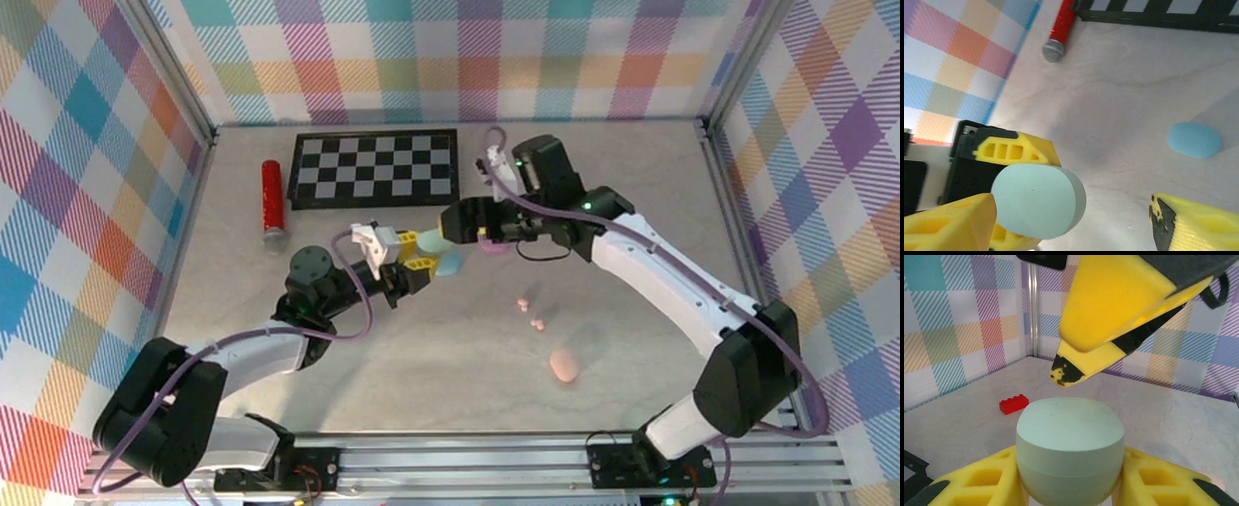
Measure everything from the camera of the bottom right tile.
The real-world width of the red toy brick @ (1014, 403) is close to 35 millimetres.
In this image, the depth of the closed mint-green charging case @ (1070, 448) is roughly 57 millimetres.
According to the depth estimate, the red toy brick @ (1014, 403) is 484 millimetres from the camera.
